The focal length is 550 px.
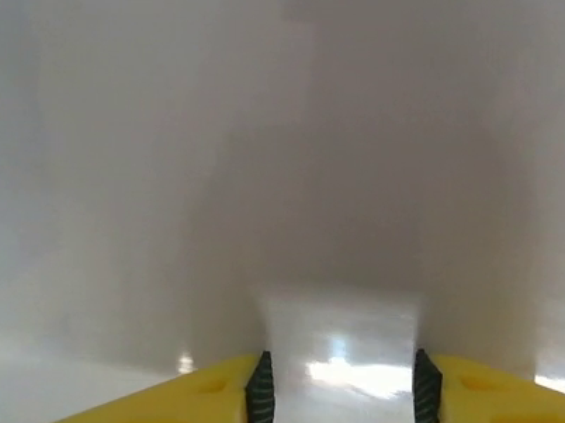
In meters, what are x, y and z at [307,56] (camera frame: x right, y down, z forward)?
(0.003, -0.022, 0.076)

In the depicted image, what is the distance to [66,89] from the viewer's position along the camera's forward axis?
8.4 cm

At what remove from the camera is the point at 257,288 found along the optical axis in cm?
9.1

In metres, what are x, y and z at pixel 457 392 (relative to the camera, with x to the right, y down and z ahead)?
(0.024, 0.025, 0.074)

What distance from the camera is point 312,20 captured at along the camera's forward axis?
74 mm

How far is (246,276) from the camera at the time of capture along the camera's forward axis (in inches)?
3.56

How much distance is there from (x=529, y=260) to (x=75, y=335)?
77 mm

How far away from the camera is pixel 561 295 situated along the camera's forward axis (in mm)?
83

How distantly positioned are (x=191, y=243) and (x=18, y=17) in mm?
41

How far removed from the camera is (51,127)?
8.6 cm

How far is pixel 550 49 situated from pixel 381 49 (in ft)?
0.07

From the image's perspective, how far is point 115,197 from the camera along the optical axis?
3.51 inches

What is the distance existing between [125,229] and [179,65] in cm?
2.8

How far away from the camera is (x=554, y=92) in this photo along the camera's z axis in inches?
2.83

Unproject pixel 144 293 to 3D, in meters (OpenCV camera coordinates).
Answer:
(-0.023, 0.013, 0.095)

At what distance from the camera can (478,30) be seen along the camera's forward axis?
7.1 centimetres
